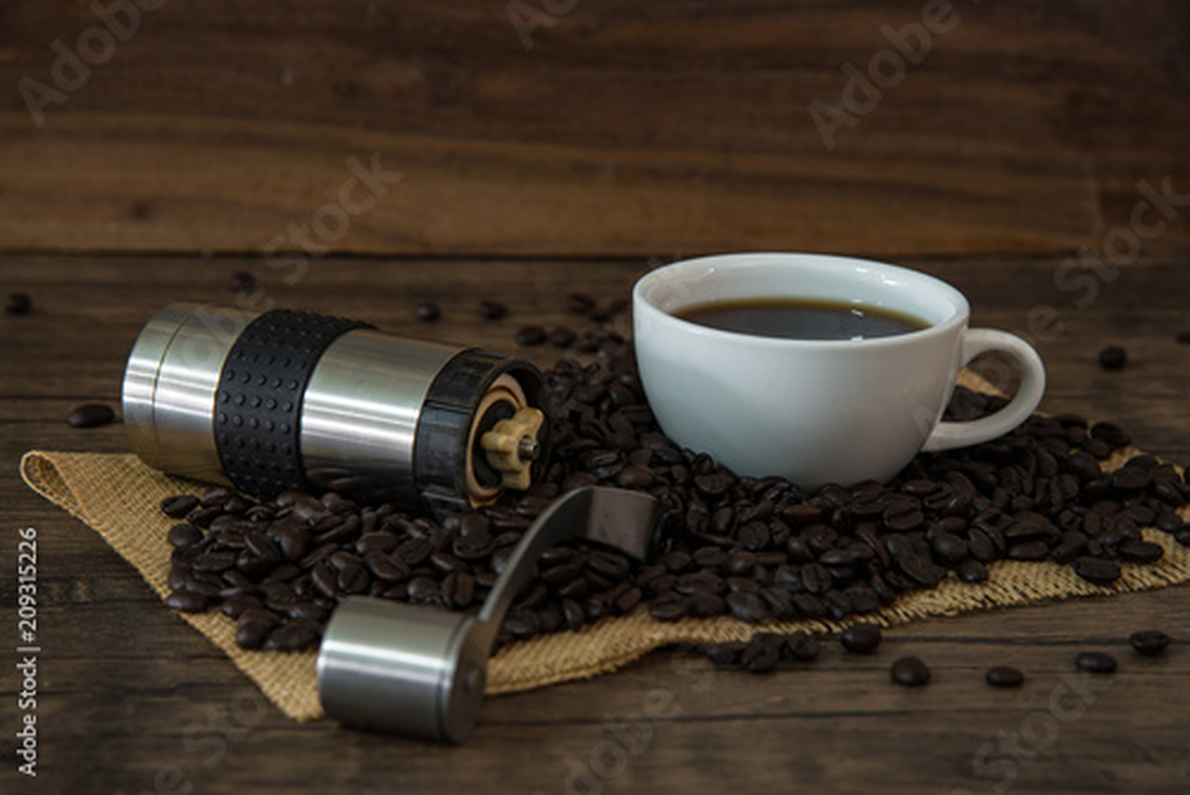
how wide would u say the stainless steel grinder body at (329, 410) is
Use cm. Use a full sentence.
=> The stainless steel grinder body at (329, 410) is approximately 4.6 centimeters in width.
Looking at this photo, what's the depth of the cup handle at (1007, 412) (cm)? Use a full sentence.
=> The estimated depth of the cup handle at (1007, 412) from the camera is 60.7 centimeters.
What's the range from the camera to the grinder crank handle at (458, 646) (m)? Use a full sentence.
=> The depth of the grinder crank handle at (458, 646) is 0.476 meters.
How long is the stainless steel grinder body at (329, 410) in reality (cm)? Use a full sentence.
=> In real life, the stainless steel grinder body at (329, 410) is about 11.6 centimeters long.
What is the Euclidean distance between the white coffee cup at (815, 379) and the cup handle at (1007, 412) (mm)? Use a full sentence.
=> The distance separating the white coffee cup at (815, 379) and the cup handle at (1007, 412) is roughly 77 millimeters.
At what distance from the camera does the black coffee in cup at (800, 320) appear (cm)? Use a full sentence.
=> From the viewpoint of this photo, the black coffee in cup at (800, 320) is 62.2 centimeters away.
